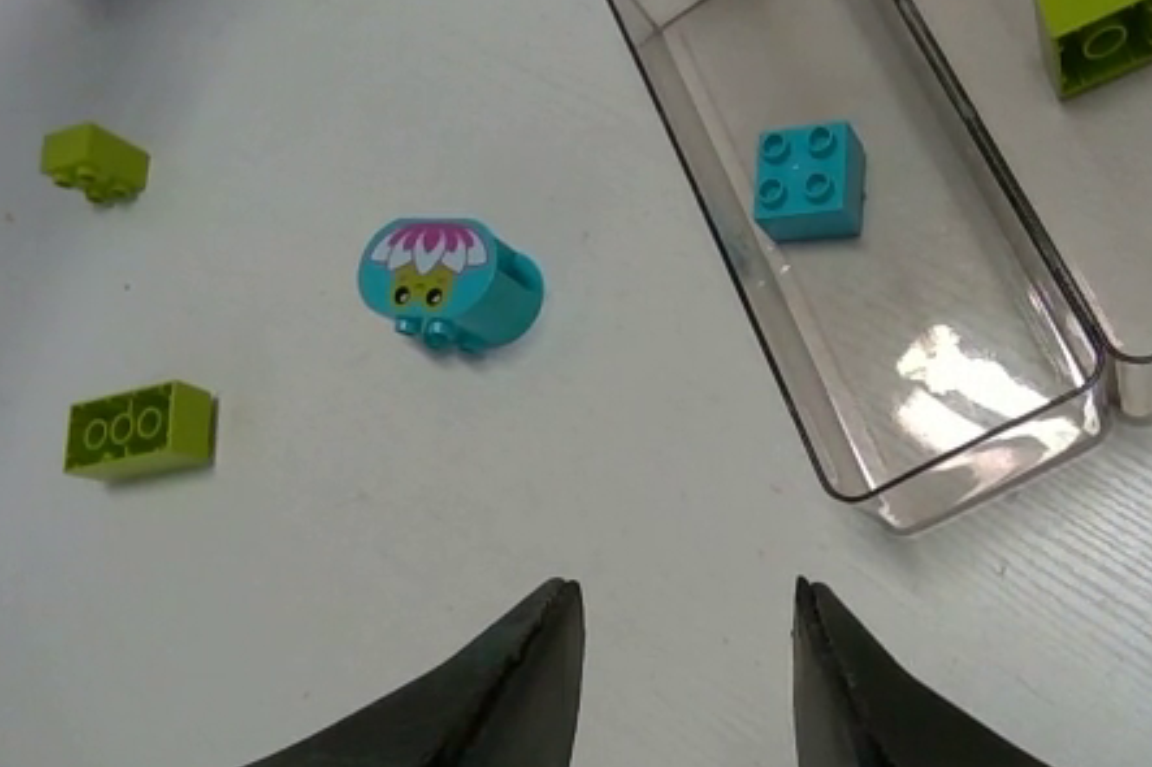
* **required jaw opening for the small lime brick @ (x=89, y=159):** 0.029 m
* **camera depth of the lime green brick @ (x=1101, y=9):** 0.293 m
* **camera depth of the small lime brick @ (x=89, y=159):** 0.466 m
